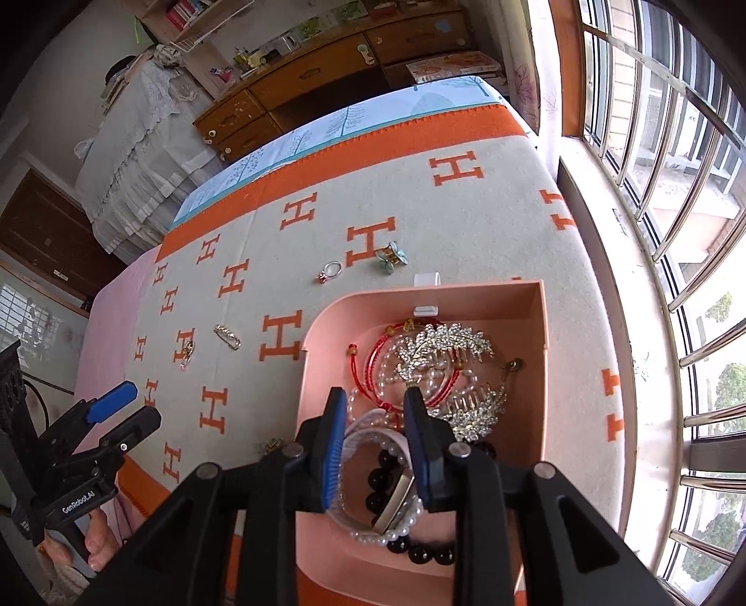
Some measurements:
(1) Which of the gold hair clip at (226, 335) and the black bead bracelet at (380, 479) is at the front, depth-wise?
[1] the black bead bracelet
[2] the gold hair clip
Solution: 1
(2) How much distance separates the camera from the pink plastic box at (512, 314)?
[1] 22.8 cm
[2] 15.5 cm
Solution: 2
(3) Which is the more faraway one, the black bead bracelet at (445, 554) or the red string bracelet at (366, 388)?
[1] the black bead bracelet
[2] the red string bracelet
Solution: 2
